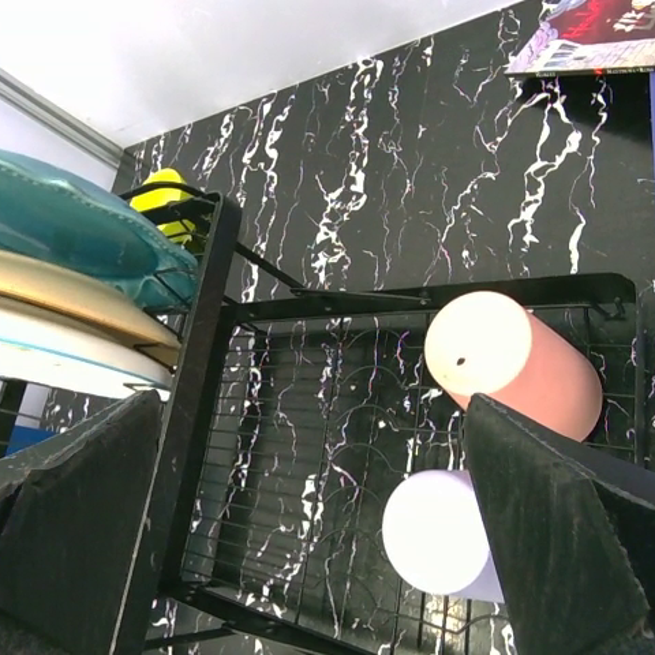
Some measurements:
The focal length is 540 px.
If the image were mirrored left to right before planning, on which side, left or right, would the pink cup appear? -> Left
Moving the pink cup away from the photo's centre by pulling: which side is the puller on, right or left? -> Right
